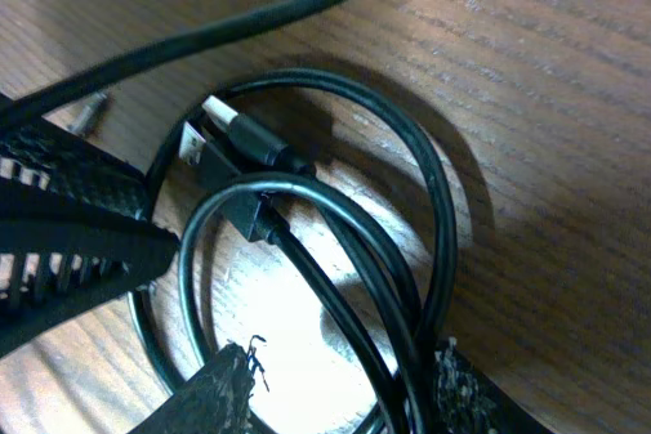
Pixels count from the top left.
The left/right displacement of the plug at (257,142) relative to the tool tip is 1.6 centimetres to the left.
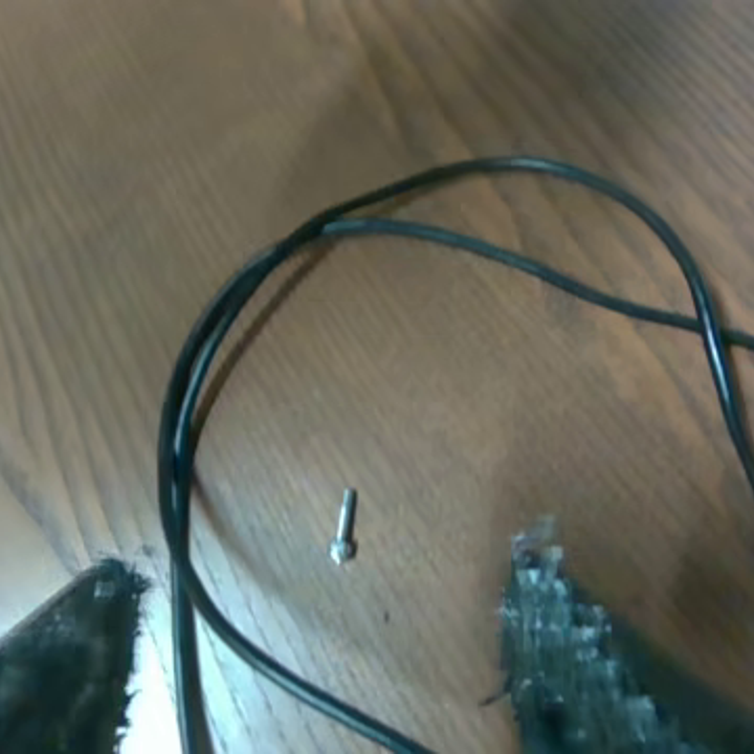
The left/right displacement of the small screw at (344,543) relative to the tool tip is 1.2 centimetres to the right.
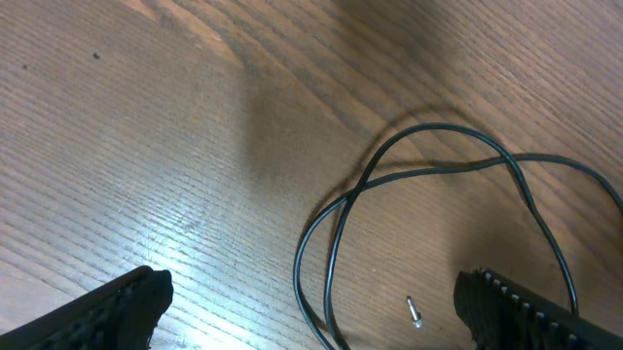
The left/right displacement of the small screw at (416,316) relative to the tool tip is 7.8 centimetres to the right.
